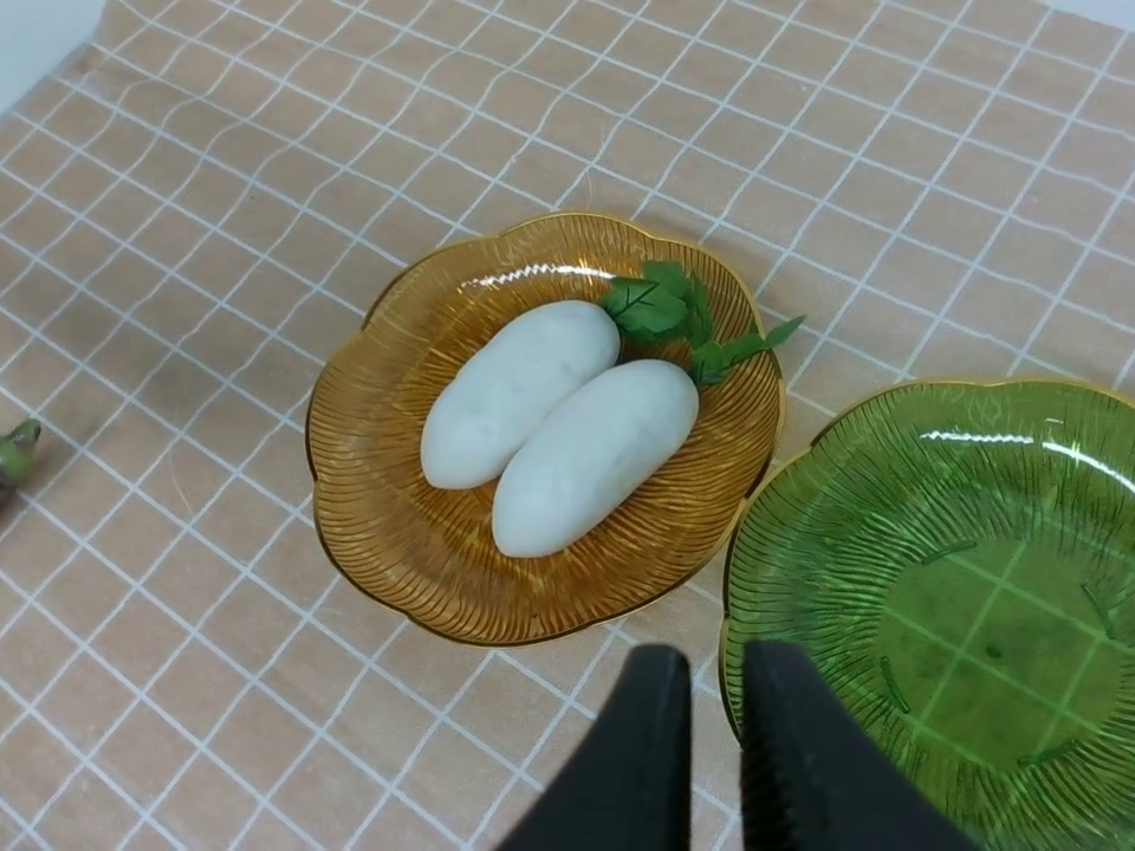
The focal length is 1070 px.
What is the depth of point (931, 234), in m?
0.600
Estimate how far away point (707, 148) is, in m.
0.644
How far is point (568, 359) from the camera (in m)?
0.519
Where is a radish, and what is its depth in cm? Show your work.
Pixel: (556, 344)
Edges: (424, 474), (598, 306)
Size in pixels = sqrt((598 - 424)^2 + (474 - 306)^2) = 242 px
True size: about 12.0 cm
Distance = focal length * true size / size in pixels = 1070 * 12.0 / 242 = 53.1 cm
